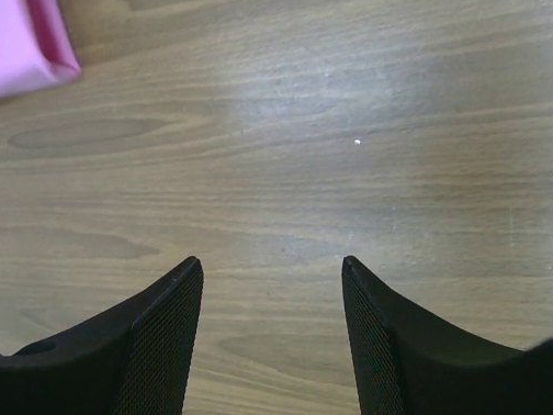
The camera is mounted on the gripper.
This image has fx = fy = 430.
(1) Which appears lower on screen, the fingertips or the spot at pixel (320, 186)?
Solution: The fingertips.
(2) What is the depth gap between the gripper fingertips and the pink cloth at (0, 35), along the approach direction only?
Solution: About 15.8 centimetres.
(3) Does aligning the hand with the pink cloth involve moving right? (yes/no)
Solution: no
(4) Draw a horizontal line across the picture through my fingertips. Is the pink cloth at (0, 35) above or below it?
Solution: Above.
